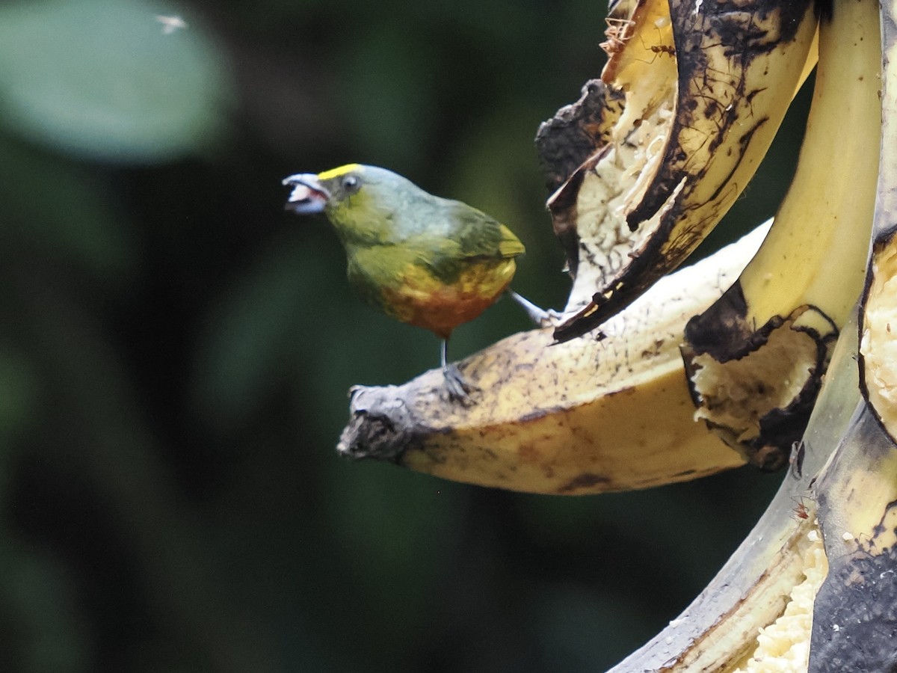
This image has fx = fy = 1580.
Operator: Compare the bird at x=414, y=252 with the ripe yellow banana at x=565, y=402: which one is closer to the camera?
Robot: The ripe yellow banana
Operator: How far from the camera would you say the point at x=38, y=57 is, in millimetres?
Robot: Approximately 745 millimetres
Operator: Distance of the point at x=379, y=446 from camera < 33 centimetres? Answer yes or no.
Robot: No
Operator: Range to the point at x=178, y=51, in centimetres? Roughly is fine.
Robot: Approximately 78 centimetres
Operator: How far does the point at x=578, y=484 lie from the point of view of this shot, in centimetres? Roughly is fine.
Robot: Approximately 51 centimetres
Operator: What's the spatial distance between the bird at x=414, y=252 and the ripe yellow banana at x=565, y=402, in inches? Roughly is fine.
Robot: Approximately 5 inches
